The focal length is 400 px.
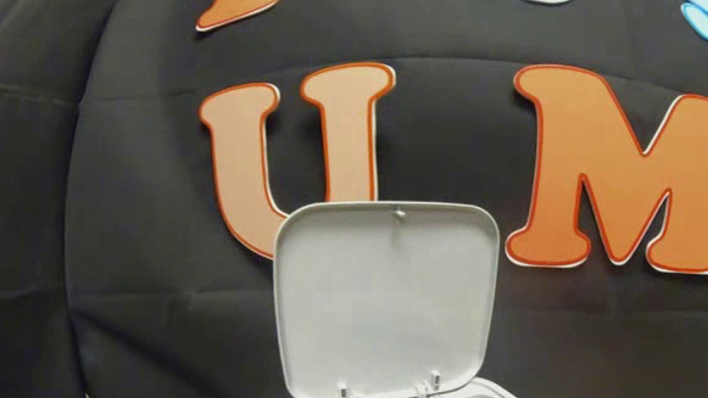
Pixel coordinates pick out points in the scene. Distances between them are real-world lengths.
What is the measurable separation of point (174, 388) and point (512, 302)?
659 millimetres

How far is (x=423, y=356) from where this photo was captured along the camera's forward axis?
0.348 meters

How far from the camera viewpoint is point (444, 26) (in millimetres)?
518

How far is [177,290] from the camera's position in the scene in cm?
62.3

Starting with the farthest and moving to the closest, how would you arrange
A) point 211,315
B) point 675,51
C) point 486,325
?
point 211,315
point 675,51
point 486,325

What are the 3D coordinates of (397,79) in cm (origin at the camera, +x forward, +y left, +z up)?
(53.1, -5.3, 19.4)

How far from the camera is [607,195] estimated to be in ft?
1.475

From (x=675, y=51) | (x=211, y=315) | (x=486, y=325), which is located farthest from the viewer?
(x=211, y=315)

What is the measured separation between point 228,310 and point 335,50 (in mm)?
500

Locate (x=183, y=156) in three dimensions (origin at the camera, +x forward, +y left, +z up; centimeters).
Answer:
(62.4, 29.0, 9.7)

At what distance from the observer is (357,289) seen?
12.88 inches

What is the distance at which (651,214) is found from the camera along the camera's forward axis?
43.3cm

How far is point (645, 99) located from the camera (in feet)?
1.433

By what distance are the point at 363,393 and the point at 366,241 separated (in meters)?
0.173

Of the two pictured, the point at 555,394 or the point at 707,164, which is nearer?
the point at 707,164

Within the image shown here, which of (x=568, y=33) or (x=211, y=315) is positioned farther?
(x=211, y=315)

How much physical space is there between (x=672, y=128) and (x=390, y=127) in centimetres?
40.4

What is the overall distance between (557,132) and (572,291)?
10.13 inches

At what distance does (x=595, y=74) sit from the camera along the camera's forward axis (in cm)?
45.5

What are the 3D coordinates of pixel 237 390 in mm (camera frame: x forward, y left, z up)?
(641, 242, -390)

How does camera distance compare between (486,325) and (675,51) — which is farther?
(675,51)

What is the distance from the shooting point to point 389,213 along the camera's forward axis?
323 mm

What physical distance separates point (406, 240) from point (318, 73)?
0.348m
